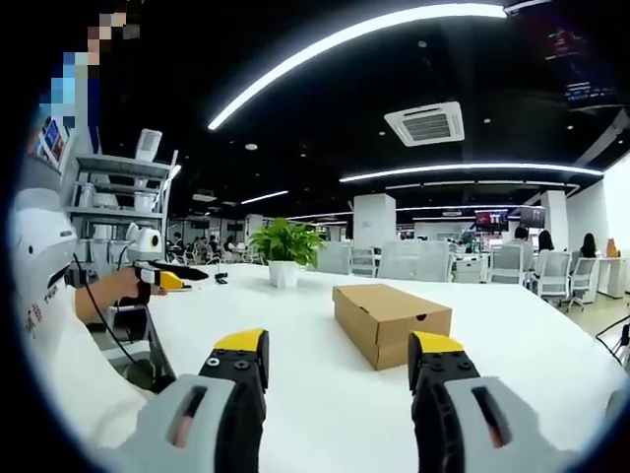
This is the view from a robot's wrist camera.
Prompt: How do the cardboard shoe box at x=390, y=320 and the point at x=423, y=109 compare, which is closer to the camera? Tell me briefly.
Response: Looks like the cardboard shoe box at x=390, y=320.

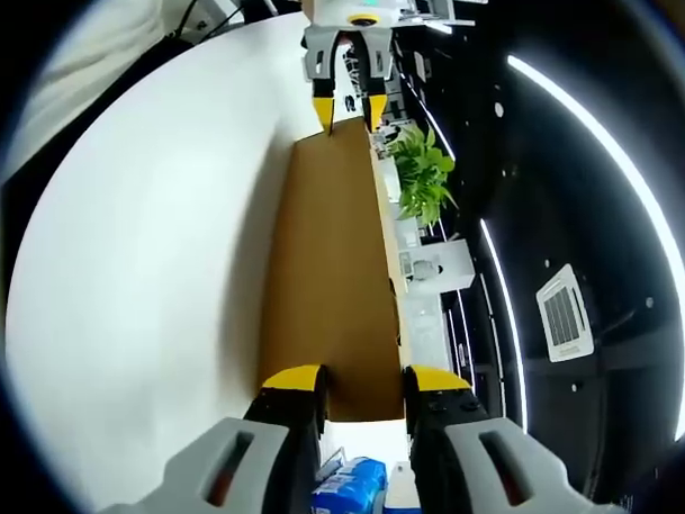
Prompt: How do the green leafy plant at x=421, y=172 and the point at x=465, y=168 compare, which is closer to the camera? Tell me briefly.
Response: Looks like the green leafy plant at x=421, y=172.

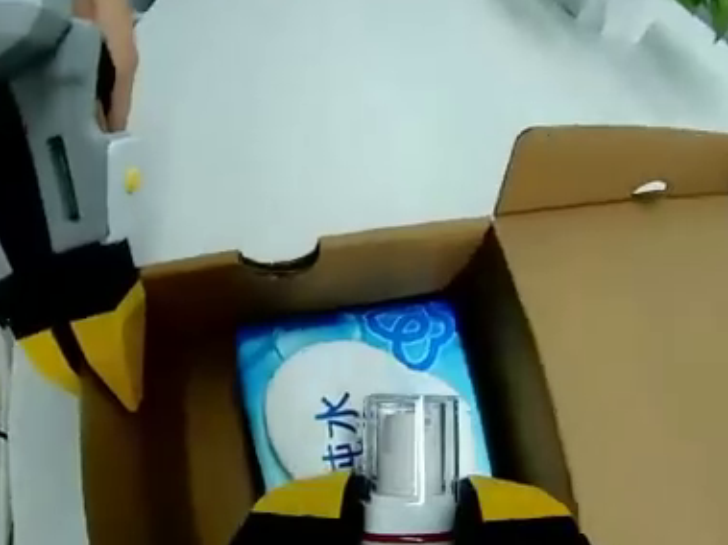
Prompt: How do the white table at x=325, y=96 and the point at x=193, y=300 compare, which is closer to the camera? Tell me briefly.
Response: Looks like the point at x=193, y=300.

